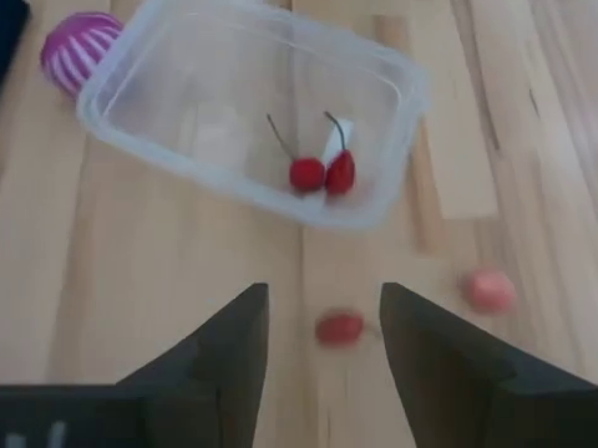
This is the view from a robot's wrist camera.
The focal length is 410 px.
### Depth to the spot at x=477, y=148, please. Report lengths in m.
About 0.290 meters.

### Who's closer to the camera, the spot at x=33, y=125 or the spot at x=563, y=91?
The spot at x=33, y=125.

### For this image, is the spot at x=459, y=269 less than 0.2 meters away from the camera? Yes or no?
No.

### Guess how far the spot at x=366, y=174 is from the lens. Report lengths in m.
About 0.273 meters.

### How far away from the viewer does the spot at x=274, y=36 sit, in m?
About 0.255 meters.

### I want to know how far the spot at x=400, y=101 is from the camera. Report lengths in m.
About 0.237 meters.

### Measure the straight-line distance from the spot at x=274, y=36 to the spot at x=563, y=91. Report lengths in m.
About 0.232 meters.

